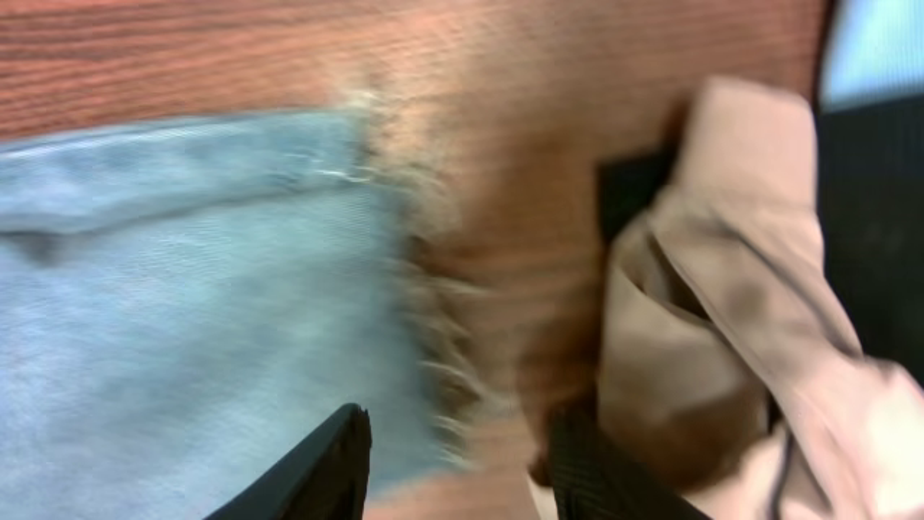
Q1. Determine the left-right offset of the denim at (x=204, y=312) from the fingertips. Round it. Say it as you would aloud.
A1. Left by three inches.

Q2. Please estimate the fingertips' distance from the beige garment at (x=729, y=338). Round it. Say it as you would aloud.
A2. Three inches.

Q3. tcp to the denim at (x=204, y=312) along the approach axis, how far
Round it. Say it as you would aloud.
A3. Three inches.

